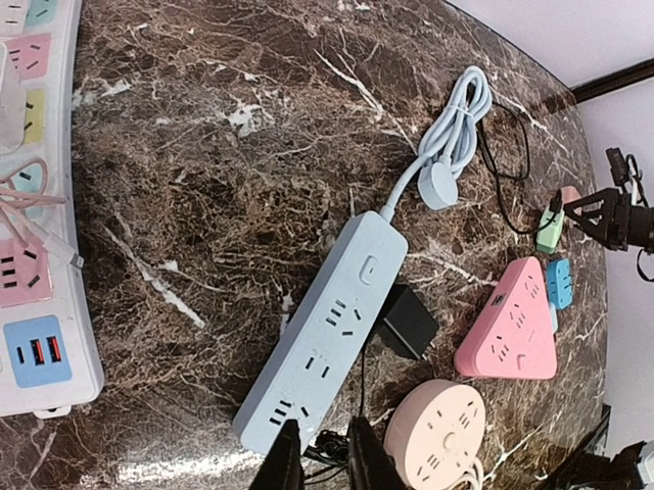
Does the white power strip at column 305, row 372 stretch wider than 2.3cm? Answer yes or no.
Yes.
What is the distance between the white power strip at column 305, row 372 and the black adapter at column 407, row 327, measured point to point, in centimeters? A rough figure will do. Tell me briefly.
I'd say 8cm.
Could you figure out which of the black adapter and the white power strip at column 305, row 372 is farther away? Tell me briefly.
I'd go with the black adapter.
